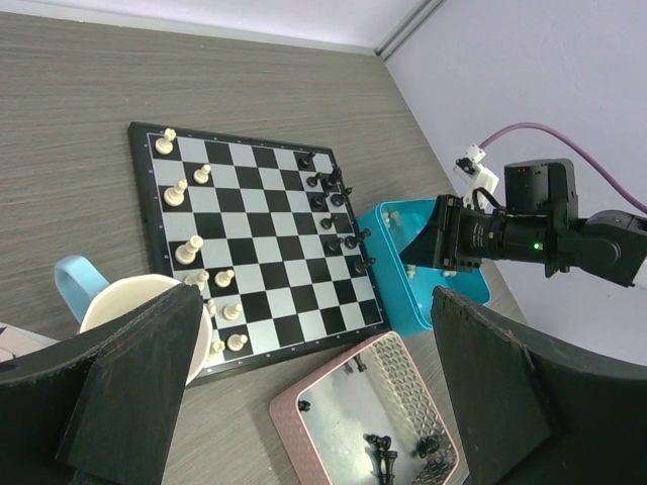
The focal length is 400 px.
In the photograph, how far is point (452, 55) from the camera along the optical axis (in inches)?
31.17

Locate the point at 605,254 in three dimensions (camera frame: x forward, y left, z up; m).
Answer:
(0.399, -0.285, -0.010)

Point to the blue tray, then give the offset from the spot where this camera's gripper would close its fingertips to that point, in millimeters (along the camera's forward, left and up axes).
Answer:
(400,293), offset (373, -104, -46)

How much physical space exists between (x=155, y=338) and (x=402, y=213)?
1.896ft

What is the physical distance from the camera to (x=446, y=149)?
84.8cm

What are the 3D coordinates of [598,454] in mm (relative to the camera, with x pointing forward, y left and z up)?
(63, -44, -34)

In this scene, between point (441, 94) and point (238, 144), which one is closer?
point (238, 144)

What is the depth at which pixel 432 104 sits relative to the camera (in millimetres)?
847

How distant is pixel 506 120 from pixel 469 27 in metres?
0.193

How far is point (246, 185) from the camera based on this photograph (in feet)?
1.562

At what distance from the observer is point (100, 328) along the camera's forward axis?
9.7cm

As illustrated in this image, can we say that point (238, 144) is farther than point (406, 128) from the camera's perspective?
No

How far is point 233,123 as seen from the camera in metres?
0.524

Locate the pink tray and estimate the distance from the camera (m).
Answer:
[286,417], 0.378 m

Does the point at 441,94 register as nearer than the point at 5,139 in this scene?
No

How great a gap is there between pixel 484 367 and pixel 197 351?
22.0 cm

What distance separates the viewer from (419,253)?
0.564m

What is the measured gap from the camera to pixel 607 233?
0.404 m

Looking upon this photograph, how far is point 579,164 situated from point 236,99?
59.5 centimetres
